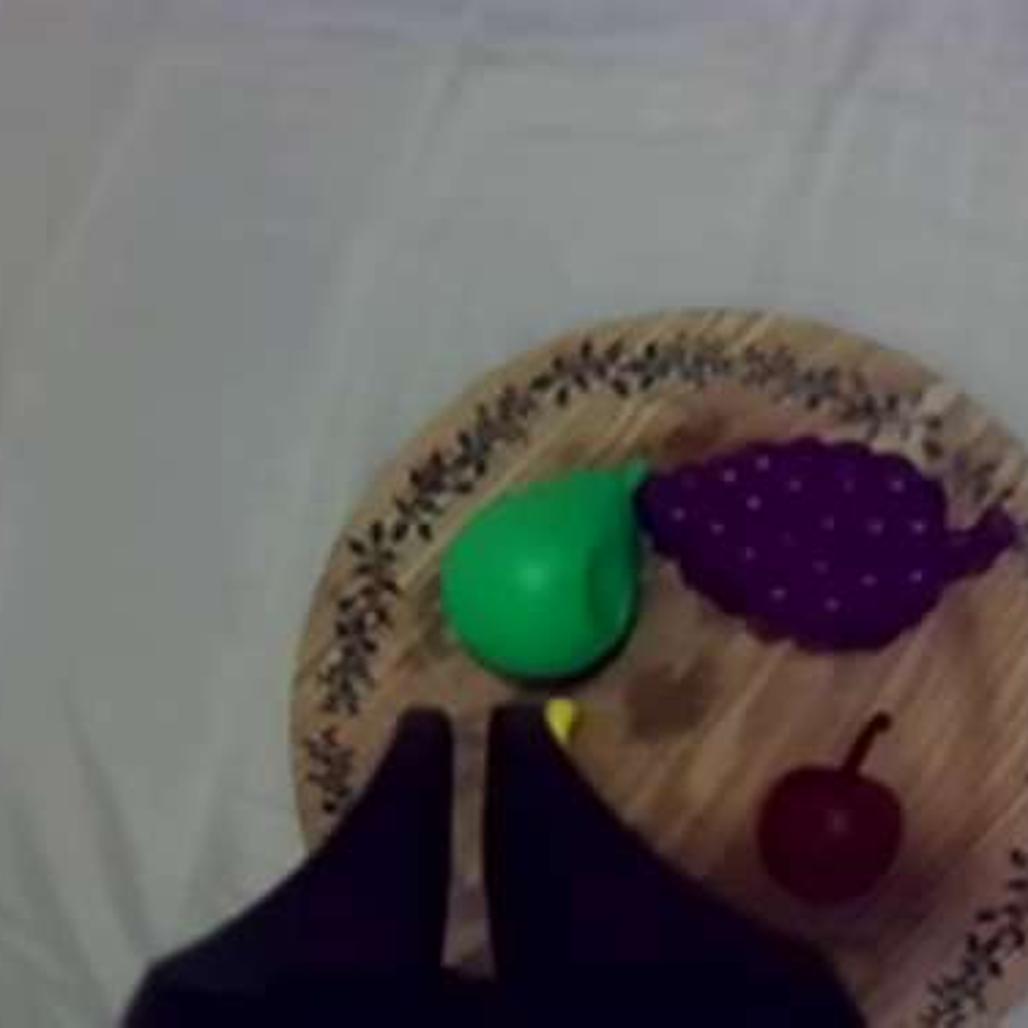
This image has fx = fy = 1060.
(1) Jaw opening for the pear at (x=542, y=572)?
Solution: 71mm.
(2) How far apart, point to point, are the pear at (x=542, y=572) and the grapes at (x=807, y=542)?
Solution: 91mm.
